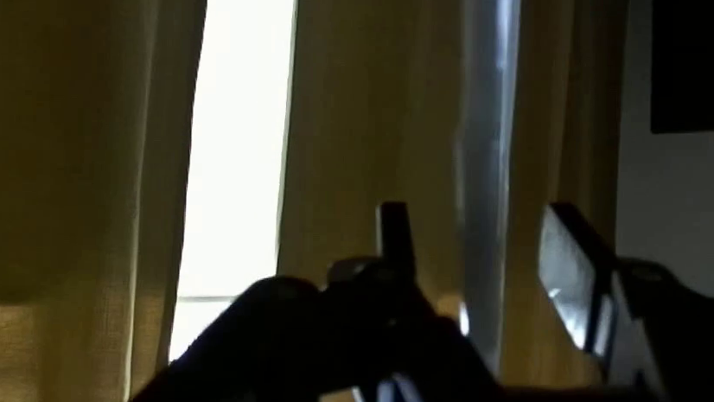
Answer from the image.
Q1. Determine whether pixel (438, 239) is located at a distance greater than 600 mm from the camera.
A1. yes

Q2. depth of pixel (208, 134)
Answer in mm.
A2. About 1133 mm.

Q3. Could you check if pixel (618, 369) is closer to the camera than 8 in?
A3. yes

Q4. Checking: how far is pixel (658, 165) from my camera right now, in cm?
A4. I'd say 158 cm.

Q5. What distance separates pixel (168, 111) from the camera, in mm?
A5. Estimated at 1044 mm.

